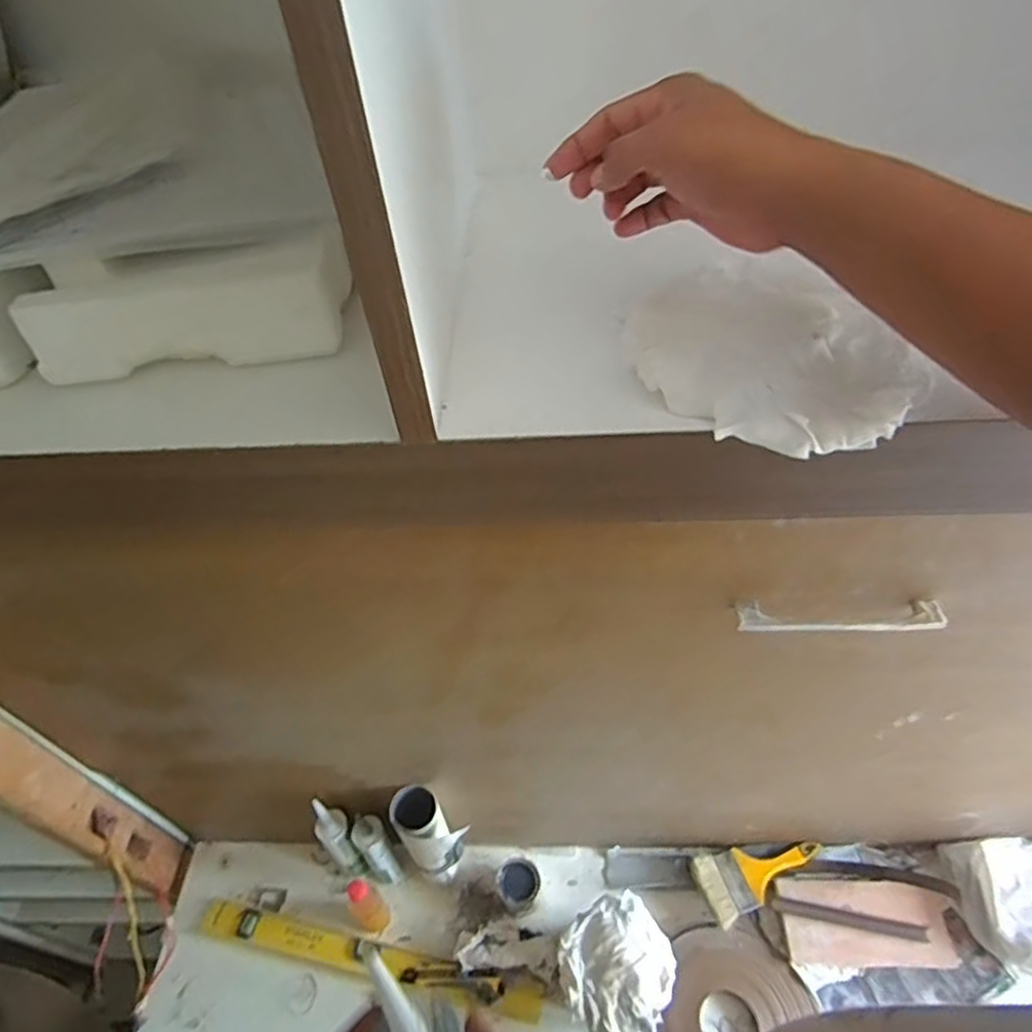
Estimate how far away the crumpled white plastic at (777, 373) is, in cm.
42.4
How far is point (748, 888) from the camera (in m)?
1.164
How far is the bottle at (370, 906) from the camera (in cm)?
112.4
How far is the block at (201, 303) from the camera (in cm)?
44.4
